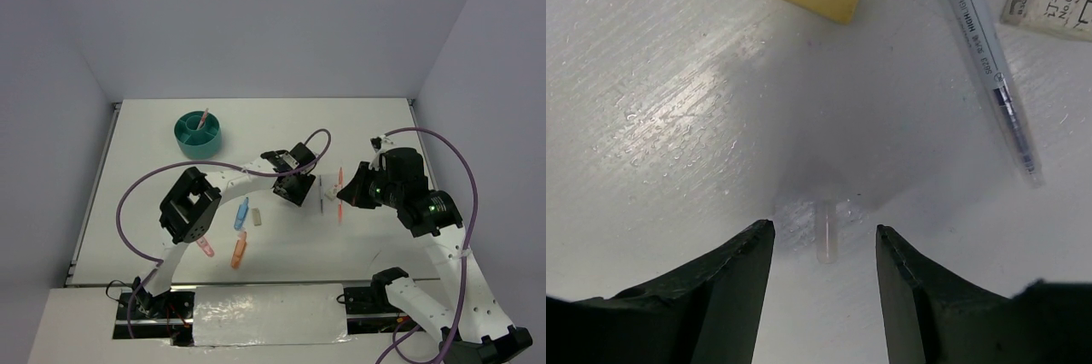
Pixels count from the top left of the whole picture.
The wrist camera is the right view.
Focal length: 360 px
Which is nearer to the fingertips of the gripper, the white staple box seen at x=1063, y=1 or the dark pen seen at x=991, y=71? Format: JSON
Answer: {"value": "dark pen"}
